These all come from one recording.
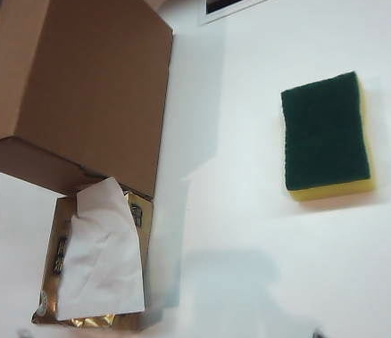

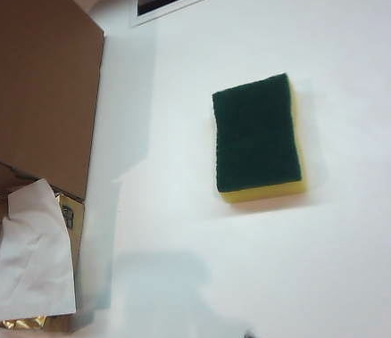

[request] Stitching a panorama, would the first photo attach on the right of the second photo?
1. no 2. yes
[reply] 1.
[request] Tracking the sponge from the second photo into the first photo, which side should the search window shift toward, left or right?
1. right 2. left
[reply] 1.
